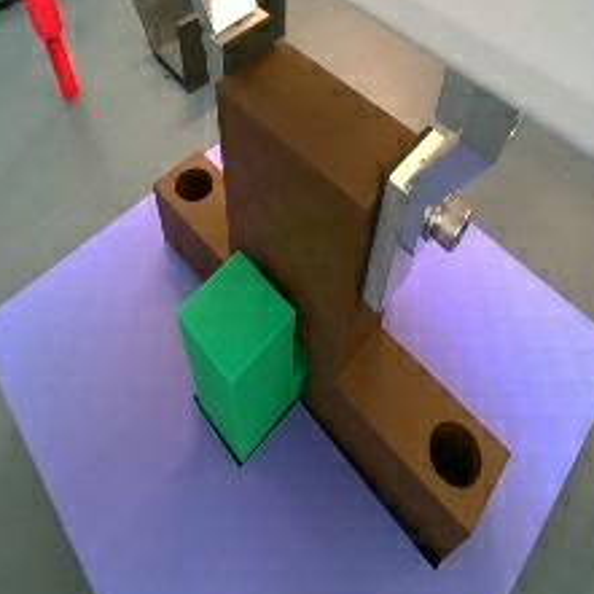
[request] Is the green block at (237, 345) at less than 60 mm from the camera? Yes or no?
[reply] No
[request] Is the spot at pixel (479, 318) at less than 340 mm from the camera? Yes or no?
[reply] Yes
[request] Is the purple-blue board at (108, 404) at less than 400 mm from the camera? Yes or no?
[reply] Yes
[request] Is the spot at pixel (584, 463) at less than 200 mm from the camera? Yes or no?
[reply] No
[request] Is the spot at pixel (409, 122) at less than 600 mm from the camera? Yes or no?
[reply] Yes
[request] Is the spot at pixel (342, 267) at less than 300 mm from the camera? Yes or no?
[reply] Yes
